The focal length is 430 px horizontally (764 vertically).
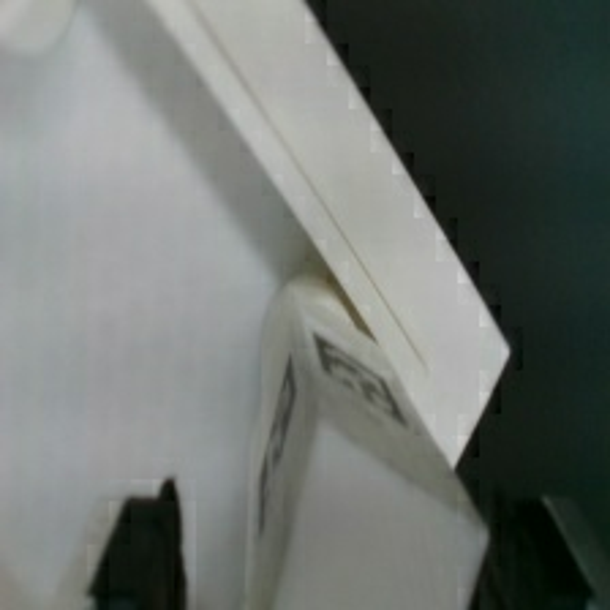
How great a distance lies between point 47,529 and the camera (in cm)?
15.3

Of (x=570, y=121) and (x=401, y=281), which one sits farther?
(x=570, y=121)

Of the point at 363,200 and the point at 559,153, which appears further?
the point at 559,153

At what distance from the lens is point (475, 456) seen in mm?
175

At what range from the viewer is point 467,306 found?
137 millimetres

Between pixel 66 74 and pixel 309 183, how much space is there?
80 millimetres

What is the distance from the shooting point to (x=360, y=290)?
13.1 centimetres

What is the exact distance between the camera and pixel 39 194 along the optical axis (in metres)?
0.140

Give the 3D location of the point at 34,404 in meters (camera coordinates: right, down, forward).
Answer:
(-0.094, 0.020, 0.147)

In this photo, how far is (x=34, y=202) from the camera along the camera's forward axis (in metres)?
0.140

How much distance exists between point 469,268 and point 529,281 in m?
0.025

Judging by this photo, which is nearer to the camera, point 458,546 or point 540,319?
point 458,546

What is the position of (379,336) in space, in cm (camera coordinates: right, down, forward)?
(2.2, 0.6, 13.4)

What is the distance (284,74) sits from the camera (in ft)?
0.396

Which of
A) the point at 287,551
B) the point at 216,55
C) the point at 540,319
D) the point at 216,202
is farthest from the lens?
the point at 540,319

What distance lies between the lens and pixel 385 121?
0.154 meters

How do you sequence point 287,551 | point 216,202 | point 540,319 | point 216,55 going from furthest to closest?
point 540,319 > point 216,202 > point 216,55 > point 287,551

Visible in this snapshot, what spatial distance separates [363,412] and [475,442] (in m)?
0.110

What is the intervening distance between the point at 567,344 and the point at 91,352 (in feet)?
0.592

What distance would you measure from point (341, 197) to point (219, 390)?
61mm

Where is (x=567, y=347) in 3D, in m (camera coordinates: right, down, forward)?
(0.104, 0.011, 0.174)

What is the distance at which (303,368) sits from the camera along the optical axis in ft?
0.287

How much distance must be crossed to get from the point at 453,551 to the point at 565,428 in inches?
5.29
